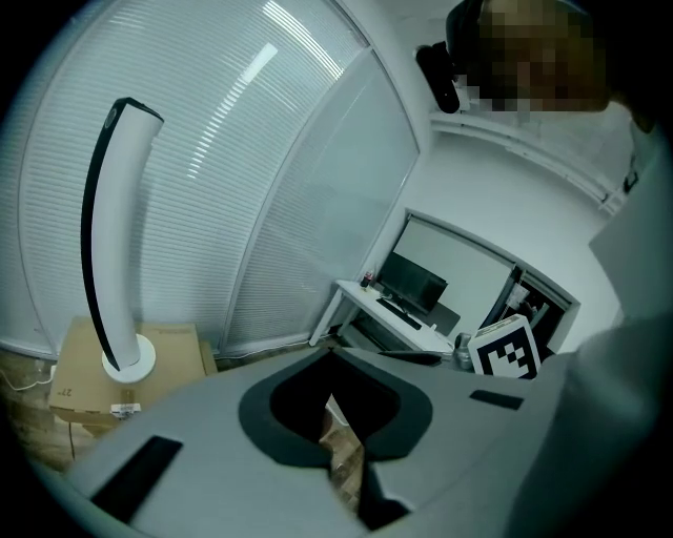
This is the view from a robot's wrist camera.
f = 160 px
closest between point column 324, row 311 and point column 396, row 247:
point column 324, row 311
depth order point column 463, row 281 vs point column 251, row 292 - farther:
point column 463, row 281
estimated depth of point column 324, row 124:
68 cm
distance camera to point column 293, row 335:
144 cm
